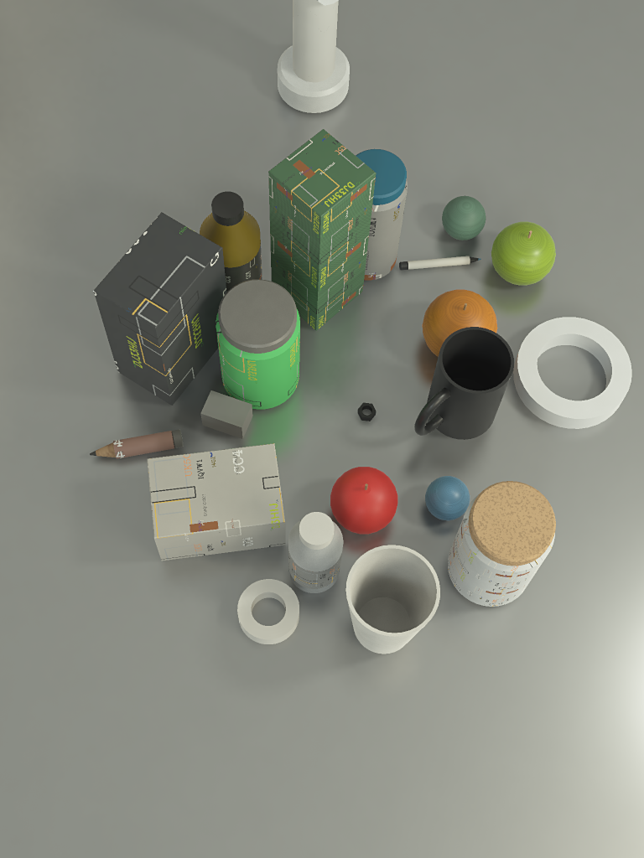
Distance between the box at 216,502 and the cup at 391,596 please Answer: approximately 0.187 m
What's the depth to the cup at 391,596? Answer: approximately 1.082 m
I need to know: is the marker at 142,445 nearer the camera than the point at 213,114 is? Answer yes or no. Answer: yes
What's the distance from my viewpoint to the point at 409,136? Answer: approximately 1.309 m
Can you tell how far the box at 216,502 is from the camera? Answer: approximately 1.051 m
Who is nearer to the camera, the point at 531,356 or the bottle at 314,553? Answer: the bottle at 314,553
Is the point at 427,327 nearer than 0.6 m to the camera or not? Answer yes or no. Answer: no
